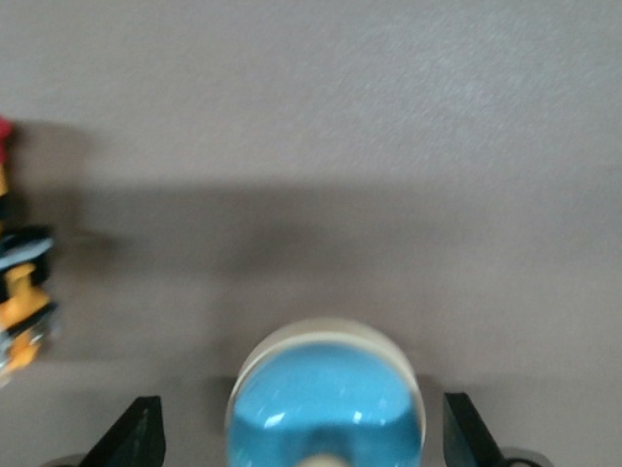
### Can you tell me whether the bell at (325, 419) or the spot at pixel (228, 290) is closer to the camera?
the bell at (325, 419)

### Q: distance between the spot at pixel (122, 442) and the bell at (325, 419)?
5.2 cm

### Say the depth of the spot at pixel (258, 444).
13.1 cm

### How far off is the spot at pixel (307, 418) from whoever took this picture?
12.8 cm

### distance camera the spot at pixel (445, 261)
15.0 cm

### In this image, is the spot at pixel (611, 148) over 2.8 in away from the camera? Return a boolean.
true

